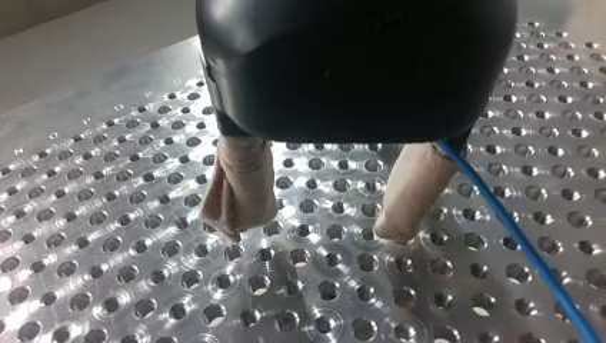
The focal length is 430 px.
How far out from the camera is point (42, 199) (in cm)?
22.0

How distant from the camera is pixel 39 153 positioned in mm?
247

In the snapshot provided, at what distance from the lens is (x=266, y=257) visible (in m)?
0.182

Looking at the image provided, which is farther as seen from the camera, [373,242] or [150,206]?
[150,206]

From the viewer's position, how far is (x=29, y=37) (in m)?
2.065

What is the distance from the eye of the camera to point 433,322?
15.6 centimetres

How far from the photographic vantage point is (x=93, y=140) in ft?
0.825

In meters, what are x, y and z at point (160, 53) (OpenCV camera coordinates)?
(-0.106, -0.095, 0.315)

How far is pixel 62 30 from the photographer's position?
2083 millimetres

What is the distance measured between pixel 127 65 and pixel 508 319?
283mm

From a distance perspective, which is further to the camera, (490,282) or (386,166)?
(386,166)

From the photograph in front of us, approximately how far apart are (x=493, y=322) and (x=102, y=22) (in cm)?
237.5

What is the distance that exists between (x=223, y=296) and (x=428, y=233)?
88mm

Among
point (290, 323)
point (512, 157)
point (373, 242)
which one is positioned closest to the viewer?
point (290, 323)

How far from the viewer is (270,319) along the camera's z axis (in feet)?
0.533

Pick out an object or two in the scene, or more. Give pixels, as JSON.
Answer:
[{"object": "single blue cable", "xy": [529, 250]}]

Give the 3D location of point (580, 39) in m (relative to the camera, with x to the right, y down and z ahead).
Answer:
(0.172, -0.092, 0.274)

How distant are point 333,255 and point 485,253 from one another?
60mm
